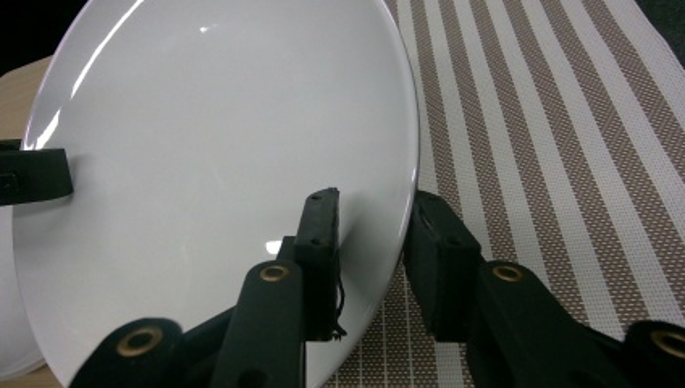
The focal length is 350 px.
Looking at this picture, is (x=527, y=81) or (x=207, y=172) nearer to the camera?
(x=207, y=172)

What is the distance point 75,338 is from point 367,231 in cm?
12.9

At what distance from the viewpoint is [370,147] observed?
97 millimetres

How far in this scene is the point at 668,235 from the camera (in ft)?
0.52

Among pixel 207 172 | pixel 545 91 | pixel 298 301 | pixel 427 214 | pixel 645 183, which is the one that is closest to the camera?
pixel 298 301

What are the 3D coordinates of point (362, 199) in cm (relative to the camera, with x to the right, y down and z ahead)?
(0.6, 0.2, 9.6)

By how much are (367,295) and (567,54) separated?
228 mm

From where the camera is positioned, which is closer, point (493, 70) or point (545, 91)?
point (545, 91)

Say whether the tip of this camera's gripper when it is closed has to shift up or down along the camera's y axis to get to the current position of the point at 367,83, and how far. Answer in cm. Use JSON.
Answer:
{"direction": "up", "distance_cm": 3.8}

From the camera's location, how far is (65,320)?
0.469ft

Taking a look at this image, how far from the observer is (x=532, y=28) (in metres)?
0.24

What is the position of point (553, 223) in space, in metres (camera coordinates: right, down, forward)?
(0.108, 0.015, 0.179)

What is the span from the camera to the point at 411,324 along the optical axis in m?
0.18

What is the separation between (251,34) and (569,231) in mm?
176

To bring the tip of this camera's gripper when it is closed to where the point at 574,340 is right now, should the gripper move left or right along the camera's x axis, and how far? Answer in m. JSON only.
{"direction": "right", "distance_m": 0.025}

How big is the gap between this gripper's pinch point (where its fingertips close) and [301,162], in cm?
2.8

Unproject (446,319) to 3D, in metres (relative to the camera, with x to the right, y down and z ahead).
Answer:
(0.022, 0.027, 0.074)

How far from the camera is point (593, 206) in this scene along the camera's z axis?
0.578 ft

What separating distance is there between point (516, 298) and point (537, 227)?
13.8cm

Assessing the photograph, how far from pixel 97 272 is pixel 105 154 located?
2.25 inches

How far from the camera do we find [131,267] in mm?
150

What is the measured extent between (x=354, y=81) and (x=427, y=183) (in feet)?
0.40

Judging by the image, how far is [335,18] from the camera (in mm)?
112

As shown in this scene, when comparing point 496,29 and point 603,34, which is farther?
point 496,29

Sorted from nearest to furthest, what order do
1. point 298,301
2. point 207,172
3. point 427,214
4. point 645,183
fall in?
point 298,301
point 427,214
point 207,172
point 645,183

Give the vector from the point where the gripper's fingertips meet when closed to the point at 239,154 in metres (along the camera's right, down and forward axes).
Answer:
(-0.048, -0.022, 0.023)

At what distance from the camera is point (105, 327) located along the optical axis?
137mm
